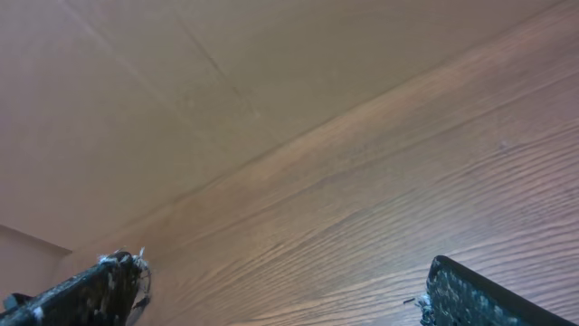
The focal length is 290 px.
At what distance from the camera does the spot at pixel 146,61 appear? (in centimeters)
about 55.5 cm

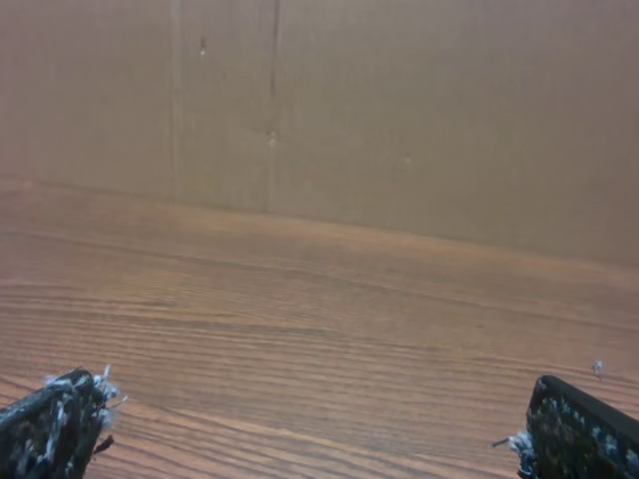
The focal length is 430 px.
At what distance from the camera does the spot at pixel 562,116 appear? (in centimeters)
about 53.9 cm

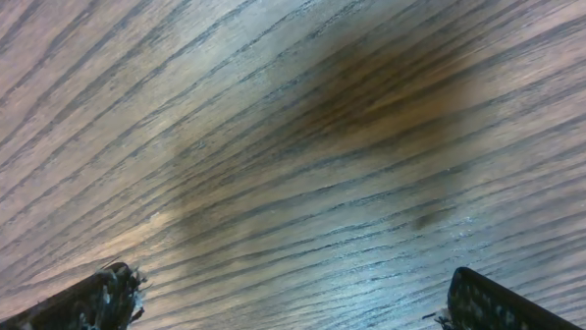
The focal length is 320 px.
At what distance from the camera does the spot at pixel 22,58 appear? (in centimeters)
about 11.4 cm

